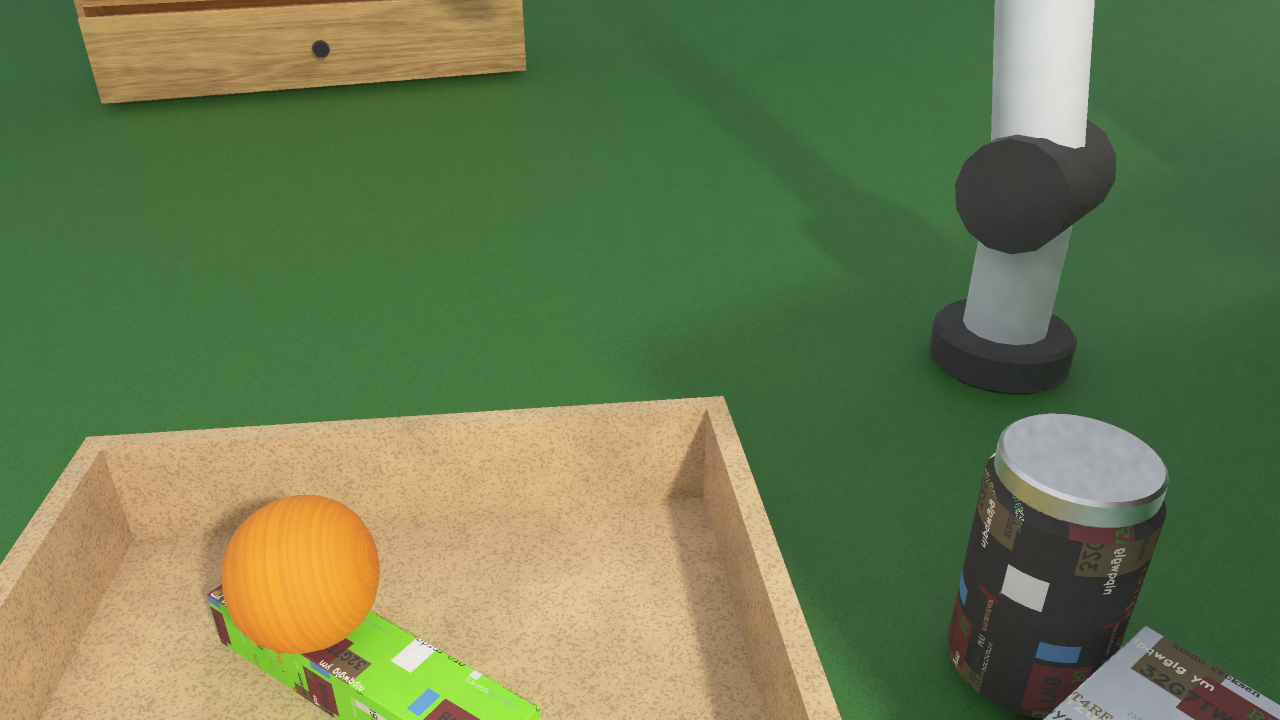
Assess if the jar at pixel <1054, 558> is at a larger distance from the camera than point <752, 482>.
nope
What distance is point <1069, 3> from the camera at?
Estimated at 65.5cm.
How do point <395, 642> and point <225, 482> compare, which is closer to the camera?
Point <395, 642>, it seems.
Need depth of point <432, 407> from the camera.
Approximately 75.6cm.
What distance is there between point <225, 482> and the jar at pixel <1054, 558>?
~48.1cm
